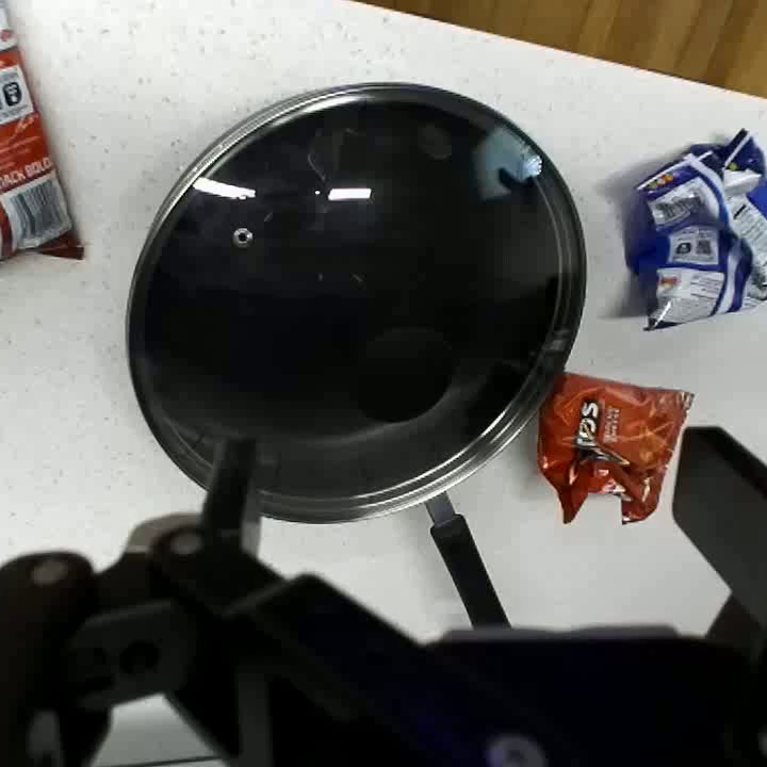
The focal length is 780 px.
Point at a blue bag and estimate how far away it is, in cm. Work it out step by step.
Pixel: (705, 248)
Edge pixels: (685, 155), (720, 313)
Span in pixels = √((720 - 685)² + (313 - 155)²) = 162 px
True span ≈ 11.2 cm
Distance = focal length × true span / span in pixels = 780 × 11.2 / 162 = 53.9 cm
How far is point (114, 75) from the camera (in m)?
0.411
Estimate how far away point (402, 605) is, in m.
0.674
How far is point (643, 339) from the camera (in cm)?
60.3
